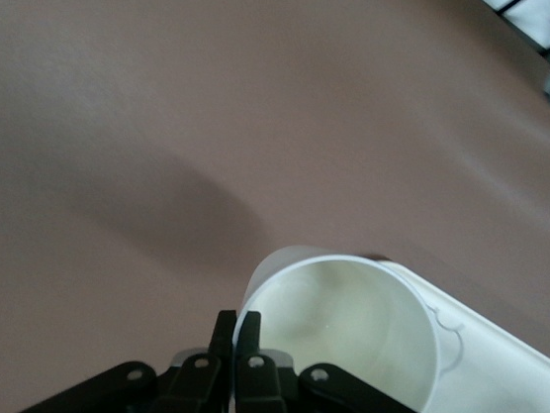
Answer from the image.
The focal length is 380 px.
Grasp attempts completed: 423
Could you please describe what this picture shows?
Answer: A black gripper is at the rim of a white cup, with another white object beside it on a plain brownish surface.
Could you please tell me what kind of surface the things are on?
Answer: They are on a smooth, plain brownish surface.
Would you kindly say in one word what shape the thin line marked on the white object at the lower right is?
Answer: Curved
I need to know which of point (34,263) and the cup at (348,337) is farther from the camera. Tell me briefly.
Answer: Point (34,263) is further.
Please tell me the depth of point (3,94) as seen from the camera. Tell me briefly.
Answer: Approximately 29 cm.
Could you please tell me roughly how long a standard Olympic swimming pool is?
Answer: About 50 metres
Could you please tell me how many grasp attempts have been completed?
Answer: 423 grasp attempts have been completed.
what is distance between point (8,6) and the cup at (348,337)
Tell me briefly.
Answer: Best guess: 34 cm.
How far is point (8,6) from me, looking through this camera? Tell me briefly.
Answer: 28 cm, roughly.
